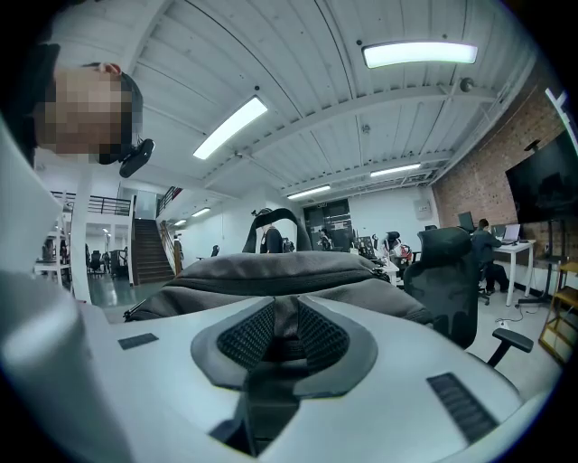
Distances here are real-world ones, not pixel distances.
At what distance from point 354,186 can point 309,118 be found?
9.168 ft

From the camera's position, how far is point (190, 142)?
1.704 m

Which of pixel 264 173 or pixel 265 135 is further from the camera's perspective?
pixel 264 173

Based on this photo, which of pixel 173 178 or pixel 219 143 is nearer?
pixel 219 143

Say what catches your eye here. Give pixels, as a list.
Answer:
- backpack (280, 270)

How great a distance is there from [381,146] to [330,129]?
132.0cm

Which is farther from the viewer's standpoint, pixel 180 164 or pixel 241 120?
pixel 180 164

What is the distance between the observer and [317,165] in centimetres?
300.2

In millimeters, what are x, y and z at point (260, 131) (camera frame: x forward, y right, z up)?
(1835, -402, 1506)

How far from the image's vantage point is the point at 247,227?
3.769 m

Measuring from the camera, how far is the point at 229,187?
11.720 ft

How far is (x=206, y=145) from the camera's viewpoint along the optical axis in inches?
55.55

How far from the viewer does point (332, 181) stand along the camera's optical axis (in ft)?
11.372

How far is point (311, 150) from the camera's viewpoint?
2.448 m

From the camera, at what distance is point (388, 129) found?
5.755 feet

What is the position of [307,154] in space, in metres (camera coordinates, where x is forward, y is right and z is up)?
(2.559, 0.426, 1.520)

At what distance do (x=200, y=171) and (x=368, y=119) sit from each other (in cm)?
333.4

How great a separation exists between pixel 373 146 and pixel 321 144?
1.124m
